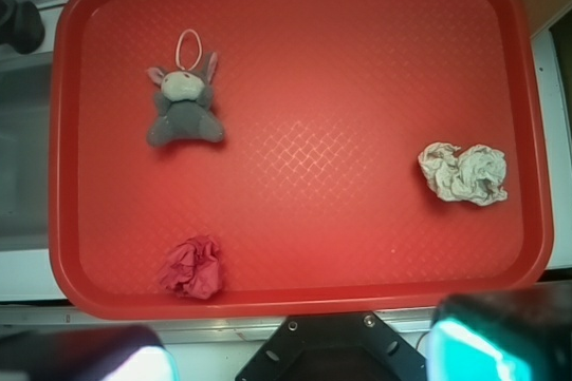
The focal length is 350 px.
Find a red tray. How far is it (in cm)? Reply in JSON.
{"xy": [335, 29], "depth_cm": 29.8}
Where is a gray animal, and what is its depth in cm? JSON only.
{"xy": [183, 109], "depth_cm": 26.1}
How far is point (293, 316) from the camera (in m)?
0.273
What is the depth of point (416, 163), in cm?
29.5
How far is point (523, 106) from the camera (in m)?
0.289
